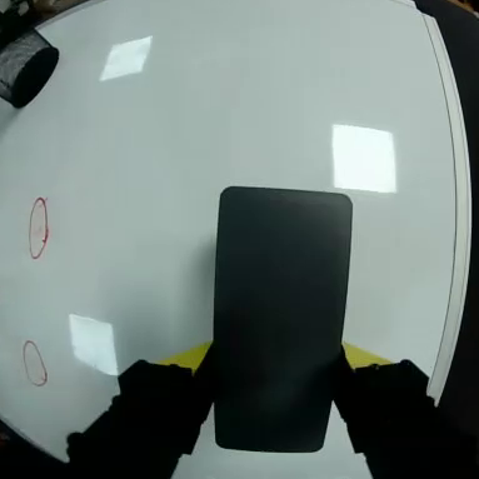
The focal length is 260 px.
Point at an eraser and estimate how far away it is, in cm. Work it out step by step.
Location: (282, 315)
Endpoints: (214, 316), (343, 325)
Size in the image = sqrt((343 - 214)**2 + (325 - 316)**2) = 129 px
Real size ~ 4.6 cm
Depth = focal length * real size / size in the image = 260 * 4.6 / 129 = 9.3 cm
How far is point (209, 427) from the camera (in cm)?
16.0
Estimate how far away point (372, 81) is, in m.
0.159
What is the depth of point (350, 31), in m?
0.159
